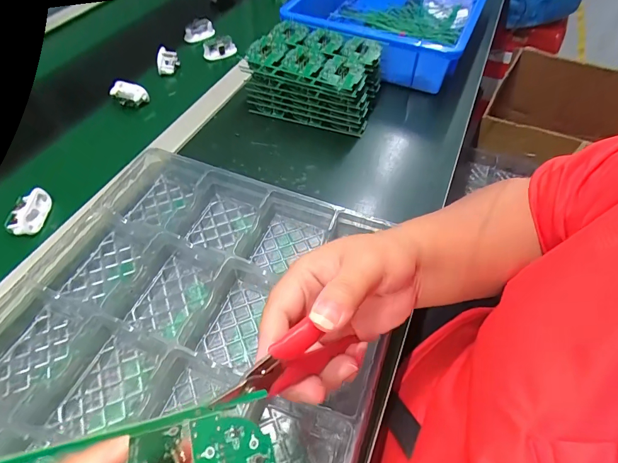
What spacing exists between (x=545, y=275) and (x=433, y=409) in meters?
0.15

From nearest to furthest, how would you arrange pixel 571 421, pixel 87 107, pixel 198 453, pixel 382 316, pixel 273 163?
pixel 198 453, pixel 571 421, pixel 382 316, pixel 273 163, pixel 87 107

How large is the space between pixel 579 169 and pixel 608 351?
153 mm

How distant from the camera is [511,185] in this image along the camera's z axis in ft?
1.16

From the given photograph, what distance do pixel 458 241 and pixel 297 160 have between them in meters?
0.27

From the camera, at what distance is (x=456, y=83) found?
0.62m

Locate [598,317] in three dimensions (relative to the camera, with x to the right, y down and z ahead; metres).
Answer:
(0.153, 0.046, 0.195)

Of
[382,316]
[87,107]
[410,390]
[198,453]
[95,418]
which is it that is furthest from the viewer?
[87,107]

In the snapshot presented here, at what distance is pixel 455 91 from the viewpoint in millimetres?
645

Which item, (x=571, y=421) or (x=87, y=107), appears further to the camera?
(x=87, y=107)

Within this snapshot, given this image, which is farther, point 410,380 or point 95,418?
point 410,380

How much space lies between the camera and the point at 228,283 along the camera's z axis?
0.35m

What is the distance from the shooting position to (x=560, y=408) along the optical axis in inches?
7.35

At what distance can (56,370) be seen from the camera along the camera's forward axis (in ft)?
0.98

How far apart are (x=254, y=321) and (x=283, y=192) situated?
5.21 inches

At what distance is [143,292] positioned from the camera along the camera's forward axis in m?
0.35

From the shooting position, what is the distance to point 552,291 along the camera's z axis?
0.22m

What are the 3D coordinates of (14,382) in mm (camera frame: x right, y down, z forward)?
(-241, 123, 299)

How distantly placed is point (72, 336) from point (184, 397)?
0.395ft

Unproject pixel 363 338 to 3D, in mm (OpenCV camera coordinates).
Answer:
(36, 72, 248)

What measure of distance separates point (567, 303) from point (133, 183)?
0.40 meters

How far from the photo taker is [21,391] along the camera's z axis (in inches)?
11.61

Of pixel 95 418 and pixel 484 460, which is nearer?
pixel 484 460
